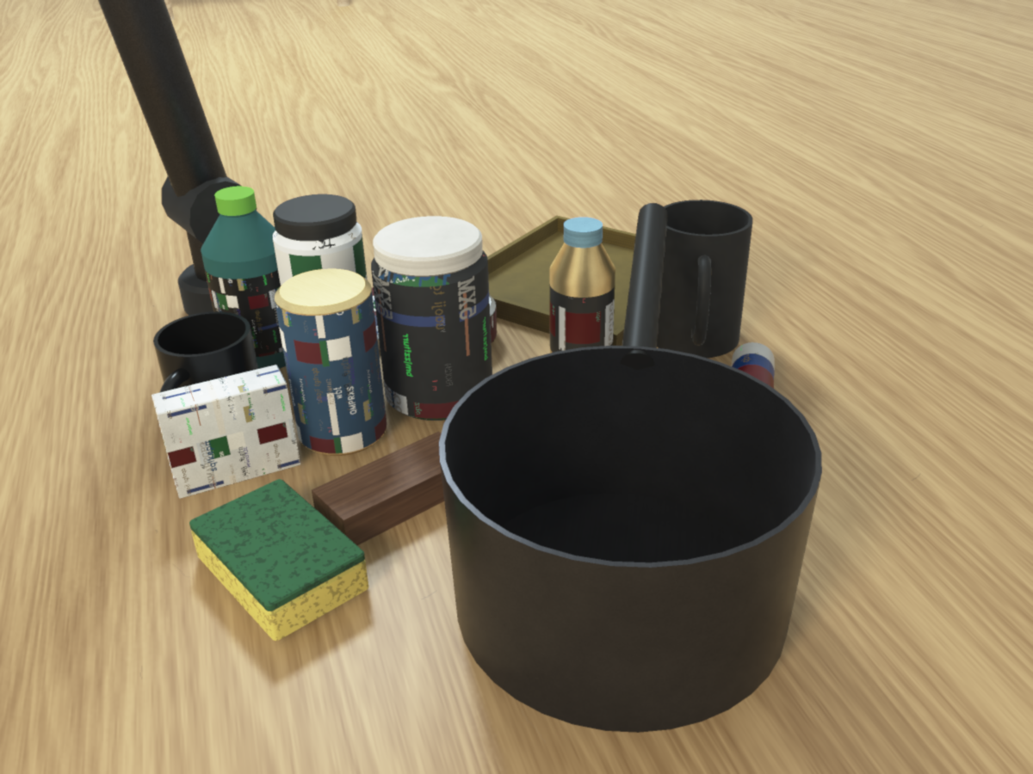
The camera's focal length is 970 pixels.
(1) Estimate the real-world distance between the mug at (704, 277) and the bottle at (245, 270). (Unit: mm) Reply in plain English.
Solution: About 356 mm.
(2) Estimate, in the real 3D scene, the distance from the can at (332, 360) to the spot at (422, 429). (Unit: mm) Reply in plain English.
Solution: Somewhere around 103 mm.
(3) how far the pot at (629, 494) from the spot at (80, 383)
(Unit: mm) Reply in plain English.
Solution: Roughly 465 mm in a straight line.
